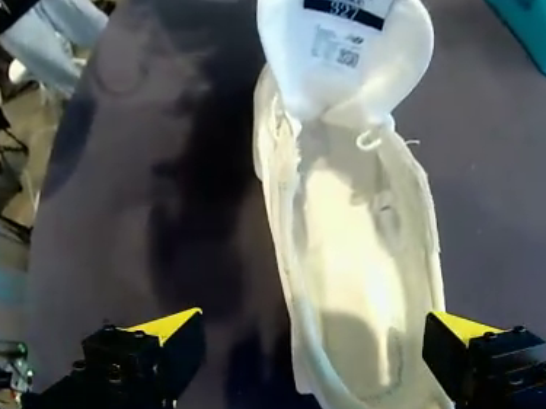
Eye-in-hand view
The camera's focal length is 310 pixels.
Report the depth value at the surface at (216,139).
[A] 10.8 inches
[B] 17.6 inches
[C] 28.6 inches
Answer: [A]
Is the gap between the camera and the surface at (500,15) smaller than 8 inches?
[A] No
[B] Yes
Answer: [A]
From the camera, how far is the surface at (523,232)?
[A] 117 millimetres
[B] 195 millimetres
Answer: [B]
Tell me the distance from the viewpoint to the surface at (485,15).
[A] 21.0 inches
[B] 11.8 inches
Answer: [B]
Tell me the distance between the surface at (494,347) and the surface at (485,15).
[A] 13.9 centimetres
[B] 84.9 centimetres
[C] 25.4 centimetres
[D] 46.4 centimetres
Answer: [D]
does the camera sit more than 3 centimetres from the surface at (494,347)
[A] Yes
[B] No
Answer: [A]
